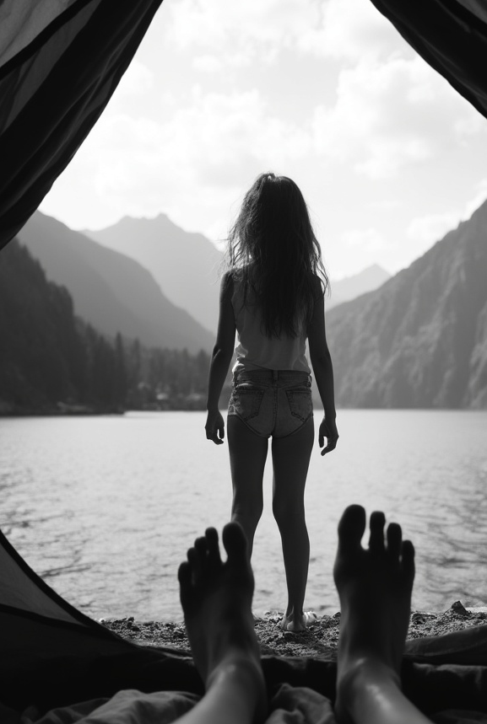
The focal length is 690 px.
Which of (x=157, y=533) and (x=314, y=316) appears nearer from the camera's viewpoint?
(x=314, y=316)

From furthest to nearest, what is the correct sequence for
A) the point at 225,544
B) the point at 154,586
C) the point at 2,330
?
the point at 2,330, the point at 154,586, the point at 225,544

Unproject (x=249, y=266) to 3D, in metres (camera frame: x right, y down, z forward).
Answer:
(0.03, -0.45, 3.25)

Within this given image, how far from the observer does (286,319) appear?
320 centimetres

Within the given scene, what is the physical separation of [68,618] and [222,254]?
177 cm

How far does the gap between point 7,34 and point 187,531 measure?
672 centimetres

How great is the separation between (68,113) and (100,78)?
0.69ft

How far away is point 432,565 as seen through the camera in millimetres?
6660

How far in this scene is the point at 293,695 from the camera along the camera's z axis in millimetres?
2008

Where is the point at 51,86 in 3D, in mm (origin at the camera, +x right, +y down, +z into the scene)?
(-743, -1067, 2699)

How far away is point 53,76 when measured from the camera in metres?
2.70

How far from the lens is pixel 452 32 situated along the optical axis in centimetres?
264

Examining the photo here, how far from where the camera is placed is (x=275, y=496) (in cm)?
339

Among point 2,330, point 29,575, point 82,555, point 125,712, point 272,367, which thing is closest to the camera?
point 125,712

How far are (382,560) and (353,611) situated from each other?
23cm

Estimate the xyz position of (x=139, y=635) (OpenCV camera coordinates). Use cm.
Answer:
(-54, 144, 364)

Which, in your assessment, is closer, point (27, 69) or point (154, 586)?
point (27, 69)

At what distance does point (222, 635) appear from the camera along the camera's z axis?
2.04 metres

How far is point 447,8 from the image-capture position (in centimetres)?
264

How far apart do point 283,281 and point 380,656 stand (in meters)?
1.77

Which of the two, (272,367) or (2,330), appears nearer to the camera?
(272,367)

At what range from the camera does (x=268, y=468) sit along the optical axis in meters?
17.3

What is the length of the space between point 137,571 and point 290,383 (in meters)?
3.83
